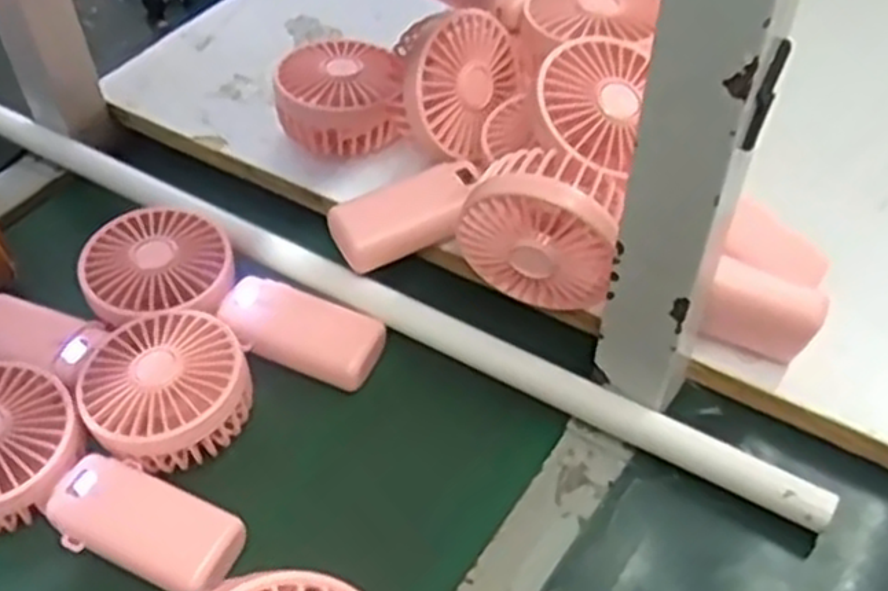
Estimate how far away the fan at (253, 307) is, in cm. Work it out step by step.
Endpoints: (81, 251), (385, 336)
True size ≈ 18.2 cm
Size in the image = sqrt((385 - 81)^2 + (336 - 251)^2) = 316 px
Focal length ≈ 930 px
Depth = focal length * true size / size in the image = 930 * 18.2 / 316 = 53.6 cm
